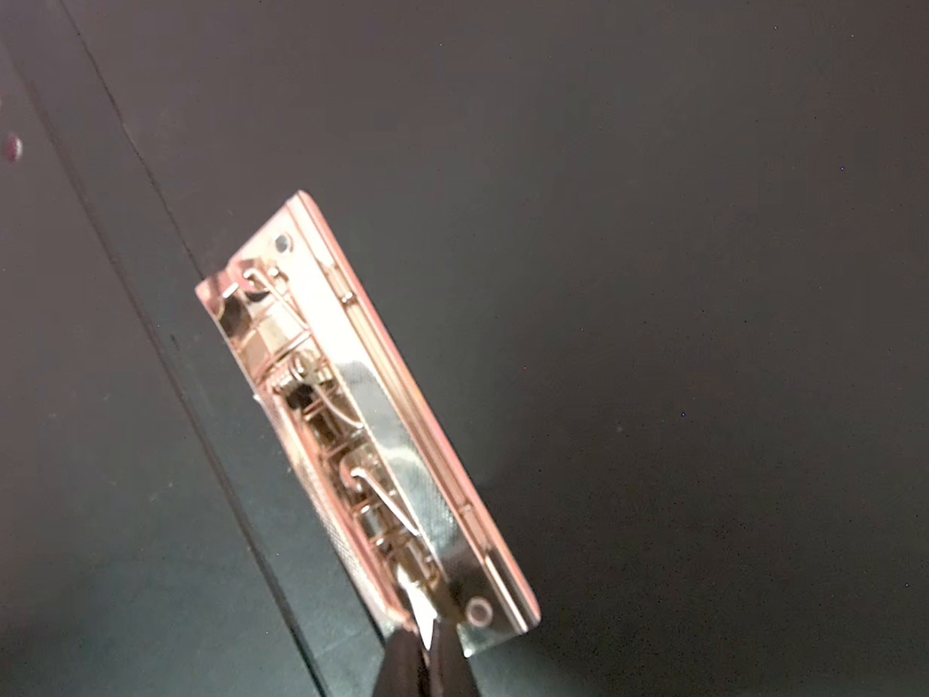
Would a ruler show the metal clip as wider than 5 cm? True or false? false
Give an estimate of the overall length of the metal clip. ~10.1 cm
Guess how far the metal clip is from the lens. ~11.2 cm
